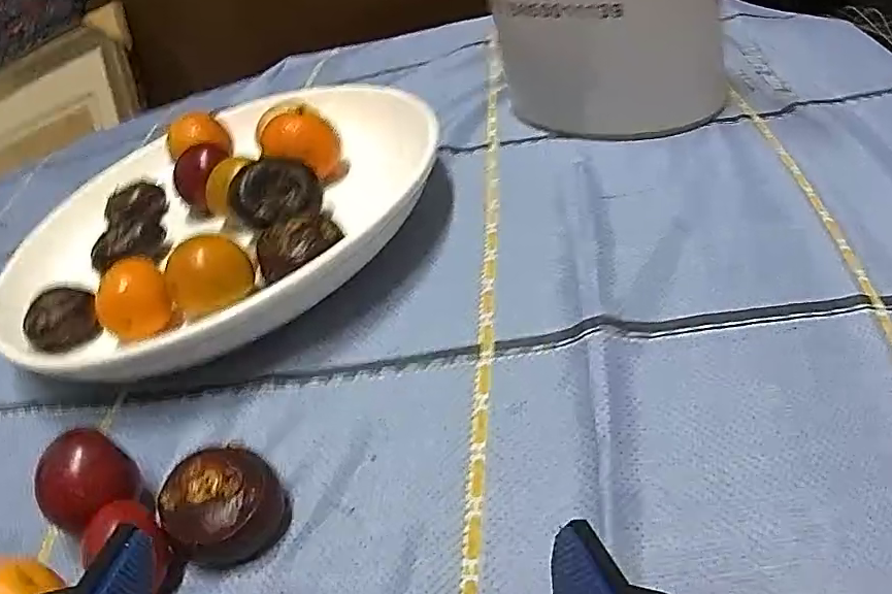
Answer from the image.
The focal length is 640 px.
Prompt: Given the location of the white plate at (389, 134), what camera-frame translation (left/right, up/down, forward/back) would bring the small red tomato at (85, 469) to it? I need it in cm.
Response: right: 10.7 centimeters, up: 16.1 centimeters, forward: 14.2 centimeters

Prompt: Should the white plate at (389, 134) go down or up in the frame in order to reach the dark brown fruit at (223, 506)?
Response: down

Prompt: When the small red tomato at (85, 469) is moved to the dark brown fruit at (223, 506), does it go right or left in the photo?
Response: right

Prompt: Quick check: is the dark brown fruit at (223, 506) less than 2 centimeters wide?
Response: no

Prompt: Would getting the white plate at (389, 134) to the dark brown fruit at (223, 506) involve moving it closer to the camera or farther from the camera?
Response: closer

